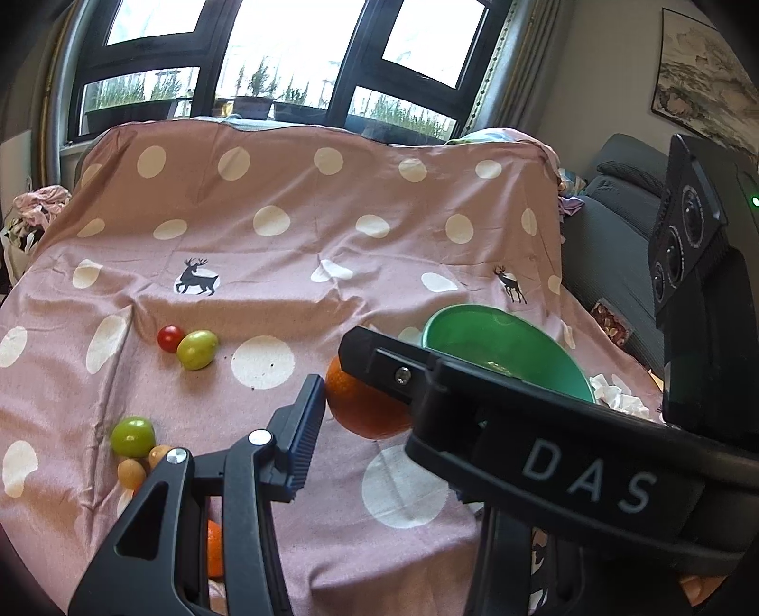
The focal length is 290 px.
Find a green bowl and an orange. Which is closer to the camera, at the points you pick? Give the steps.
Green bowl: pixel (486, 336), depth ≈ 34.4 cm
Orange: pixel (362, 409), depth ≈ 10.5 cm
Compare the depths: 10.5 < 34.4
Closer: orange
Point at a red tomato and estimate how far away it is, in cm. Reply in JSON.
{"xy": [170, 336], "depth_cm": 23.7}
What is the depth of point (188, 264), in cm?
35.5
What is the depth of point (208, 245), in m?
0.40
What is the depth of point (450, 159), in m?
0.64
